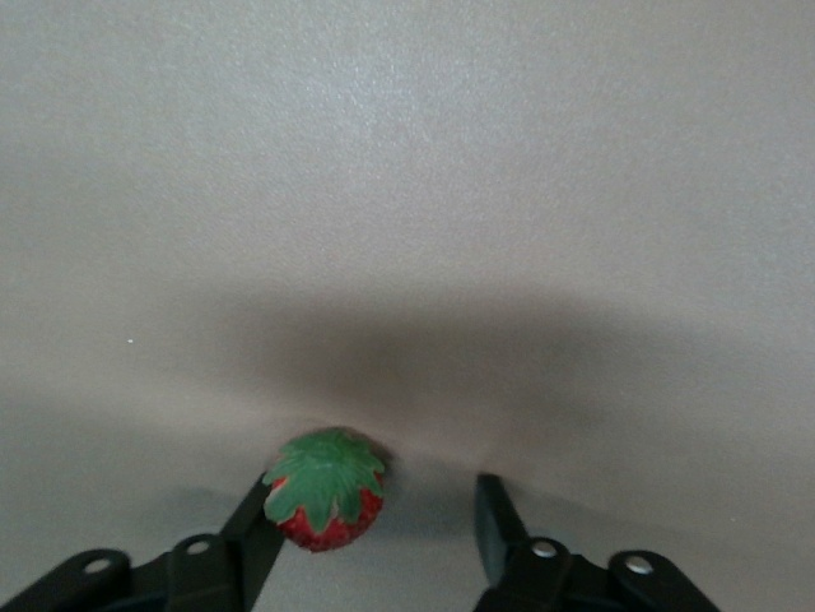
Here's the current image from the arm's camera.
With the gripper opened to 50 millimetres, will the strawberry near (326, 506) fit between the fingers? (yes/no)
yes
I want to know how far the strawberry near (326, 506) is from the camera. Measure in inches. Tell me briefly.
The strawberry near (326, 506) has a depth from the camera of 4.9 inches.
